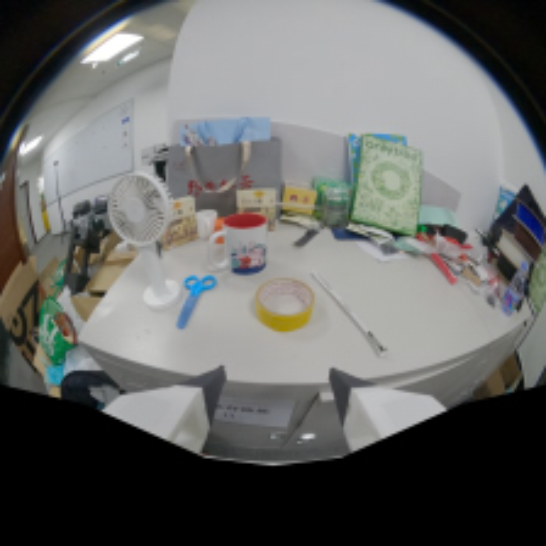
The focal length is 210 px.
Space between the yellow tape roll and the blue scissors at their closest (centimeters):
8.8
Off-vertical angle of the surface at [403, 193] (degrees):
24
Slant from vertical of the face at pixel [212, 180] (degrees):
5
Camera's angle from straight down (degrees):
55
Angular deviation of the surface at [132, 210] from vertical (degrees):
4
